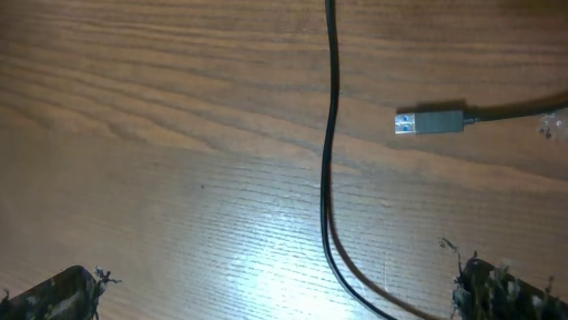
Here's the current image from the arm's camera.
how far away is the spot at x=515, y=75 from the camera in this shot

It's 21.6 cm away.

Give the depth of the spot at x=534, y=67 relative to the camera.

The spot at x=534, y=67 sits about 21.3 cm away.

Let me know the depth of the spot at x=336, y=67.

24.2 cm, roughly.

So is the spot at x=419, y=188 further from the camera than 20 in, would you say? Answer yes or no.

no

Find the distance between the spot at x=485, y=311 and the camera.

Close to 8.4 cm.

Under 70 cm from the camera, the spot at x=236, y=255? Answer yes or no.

yes

